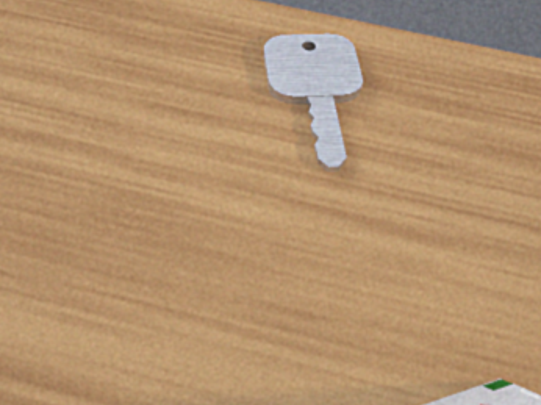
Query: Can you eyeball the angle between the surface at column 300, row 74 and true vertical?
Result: ~90 deg
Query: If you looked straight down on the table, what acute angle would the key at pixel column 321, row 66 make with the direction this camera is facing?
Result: ~10 deg
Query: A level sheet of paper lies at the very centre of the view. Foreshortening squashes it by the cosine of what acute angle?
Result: ~41 deg
